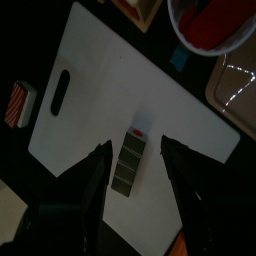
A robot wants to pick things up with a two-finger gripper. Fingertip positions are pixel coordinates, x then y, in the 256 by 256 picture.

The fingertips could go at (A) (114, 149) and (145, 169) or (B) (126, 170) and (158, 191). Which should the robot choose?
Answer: A

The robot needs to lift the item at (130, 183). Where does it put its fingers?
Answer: [[116, 151], [144, 167]]

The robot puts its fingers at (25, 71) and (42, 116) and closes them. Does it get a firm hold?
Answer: No

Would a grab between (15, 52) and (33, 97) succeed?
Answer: No

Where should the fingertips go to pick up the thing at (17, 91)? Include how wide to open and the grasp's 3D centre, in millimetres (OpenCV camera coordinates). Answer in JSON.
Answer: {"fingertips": [[10, 92], [34, 118]], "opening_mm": 70, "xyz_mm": [-231, -37, 335]}

